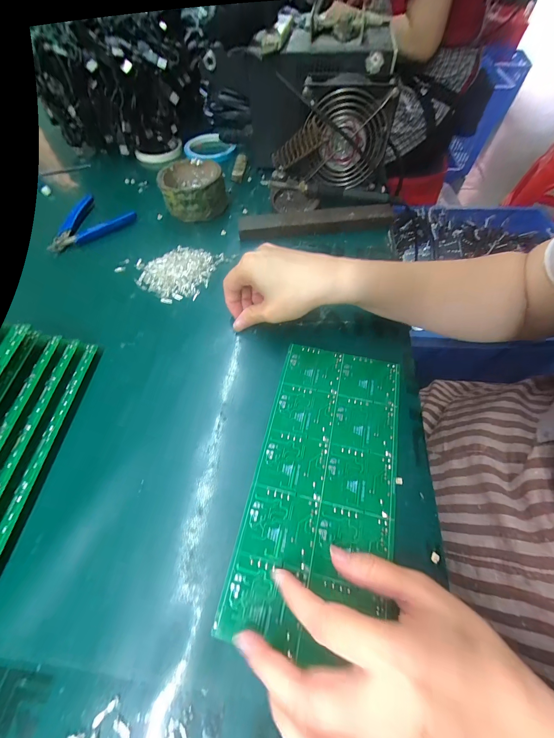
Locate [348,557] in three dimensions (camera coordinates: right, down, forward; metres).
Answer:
(0.047, 0.124, 0.189)

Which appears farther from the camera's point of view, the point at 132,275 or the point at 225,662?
the point at 132,275

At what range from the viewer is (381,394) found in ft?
0.861

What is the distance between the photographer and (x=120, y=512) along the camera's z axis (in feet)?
0.717

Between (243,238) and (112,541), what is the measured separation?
356 millimetres

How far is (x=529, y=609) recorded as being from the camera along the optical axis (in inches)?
8.08

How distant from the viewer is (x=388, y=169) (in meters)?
0.856

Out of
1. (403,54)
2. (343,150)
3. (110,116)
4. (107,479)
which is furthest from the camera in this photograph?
(403,54)

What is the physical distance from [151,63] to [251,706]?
69.2 cm

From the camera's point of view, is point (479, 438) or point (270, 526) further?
point (479, 438)

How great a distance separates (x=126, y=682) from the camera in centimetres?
17.5

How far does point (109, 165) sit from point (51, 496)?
1.751 ft

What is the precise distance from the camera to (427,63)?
681mm

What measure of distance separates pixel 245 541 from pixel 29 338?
254 millimetres

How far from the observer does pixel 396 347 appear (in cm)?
31.0

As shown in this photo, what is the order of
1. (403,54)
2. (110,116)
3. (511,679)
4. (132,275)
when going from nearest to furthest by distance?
(511,679), (132,275), (110,116), (403,54)

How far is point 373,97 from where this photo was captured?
0.340 m

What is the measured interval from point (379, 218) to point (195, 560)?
1.417 ft

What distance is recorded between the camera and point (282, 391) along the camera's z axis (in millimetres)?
264

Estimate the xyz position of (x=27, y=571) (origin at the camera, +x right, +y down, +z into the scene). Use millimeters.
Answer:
(-172, 140, 199)

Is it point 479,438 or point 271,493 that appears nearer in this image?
point 271,493

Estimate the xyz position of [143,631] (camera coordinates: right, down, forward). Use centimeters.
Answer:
(-8.6, 16.9, 18.5)

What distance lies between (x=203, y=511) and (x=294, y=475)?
0.075 m
